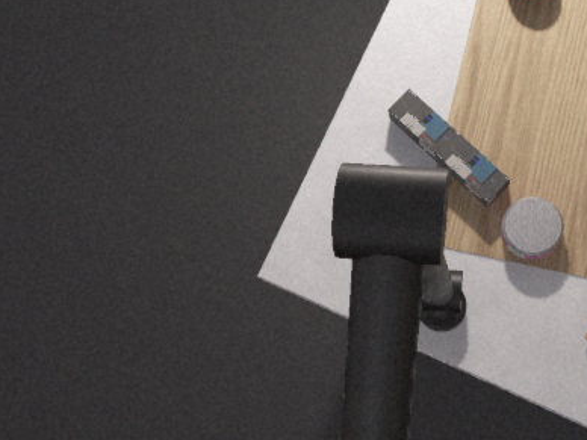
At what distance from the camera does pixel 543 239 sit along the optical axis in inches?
46.99

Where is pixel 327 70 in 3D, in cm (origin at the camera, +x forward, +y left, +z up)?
(203.9, -8.0, 34.5)

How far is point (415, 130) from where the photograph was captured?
1.261m

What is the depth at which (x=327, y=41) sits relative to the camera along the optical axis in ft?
6.745

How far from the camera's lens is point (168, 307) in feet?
6.494

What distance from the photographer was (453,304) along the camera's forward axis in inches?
41.59

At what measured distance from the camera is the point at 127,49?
2.152 meters

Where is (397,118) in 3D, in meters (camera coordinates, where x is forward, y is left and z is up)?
(1.272, -0.151, 0.147)

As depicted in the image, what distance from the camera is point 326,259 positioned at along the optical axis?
1286 mm

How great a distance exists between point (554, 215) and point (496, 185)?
3.53 inches

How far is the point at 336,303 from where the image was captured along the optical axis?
1.267m

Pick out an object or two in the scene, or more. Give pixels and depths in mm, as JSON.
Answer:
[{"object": "can", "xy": [531, 227], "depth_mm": 1201}]
